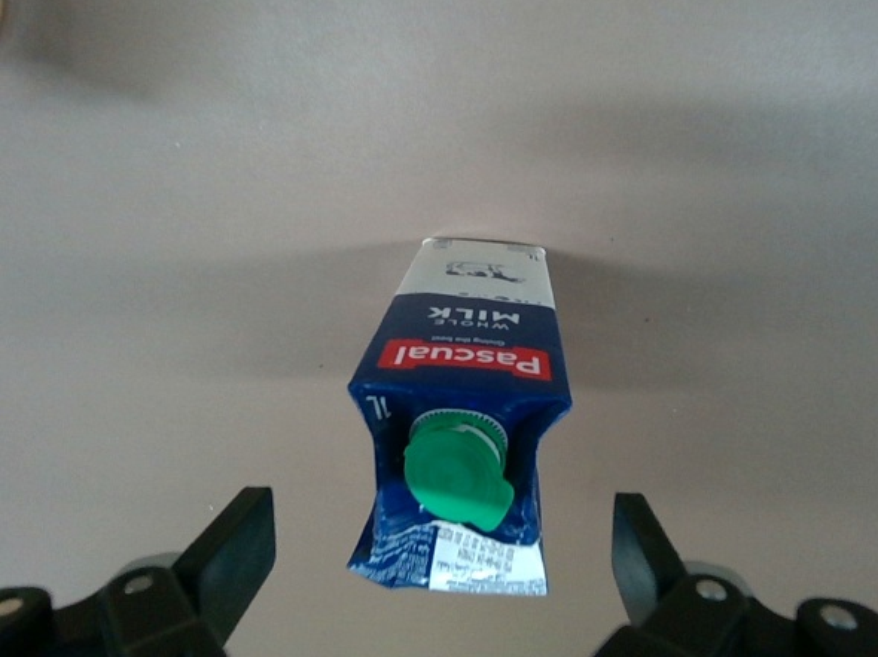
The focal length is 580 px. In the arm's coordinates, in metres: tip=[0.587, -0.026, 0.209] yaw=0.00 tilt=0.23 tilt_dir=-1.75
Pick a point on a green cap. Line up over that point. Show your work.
Green cap: pixel (454, 457)
Going straight down, the gripper lands at: (447, 506)
Offset right in the image ≈ 0.002 m
Offset up in the image ≈ 0.016 m
Image right, in the arm's axes = (cos(yaw), sin(yaw)) = (cos(0.00), sin(0.00)) = (1.000, 0.000)
Image up, in the arm's axes = (-sin(yaw), cos(yaw)) = (0.000, 1.000)
Move = offset right × image right + offset up × image up = 0.002 × (1.000, 0.000) + 0.016 × (0.000, 1.000) = (0.002, 0.016) m
Goal = tip + move = (0.587, -0.026) + (0.002, 0.016) = (0.589, -0.010) m
Length of the move = √(0.002² + 0.016²) = 0.016 m
Lined up to begin with (within 0.02 m)? 0.016 < 0.02, so yes
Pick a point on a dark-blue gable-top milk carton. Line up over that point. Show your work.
Dark-blue gable-top milk carton: pixel (457, 388)
Going straight down, the gripper lands at: (447, 506)
Offset right in the image ≈ 0.003 m
Offset up in the image ≈ 0.031 m
Image right, in the arm's axes = (cos(yaw), sin(yaw)) = (cos(0.00), sin(0.00)) = (1.000, 0.000)
Image up, in the arm's axes = (-sin(yaw), cos(yaw)) = (0.000, 1.000)
Move = offset right × image right + offset up × image up = 0.003 × (1.000, 0.000) + 0.031 × (0.000, 1.000) = (0.003, 0.031) m
Goal = tip + move = (0.587, -0.026) + (0.003, 0.031) = (0.590, 0.005) m
Length of the move = √(0.003² + 0.031²) = 0.031 m
Lined up to begin with (within 0.02 m)? 0.031 ≥ 0.02, so no
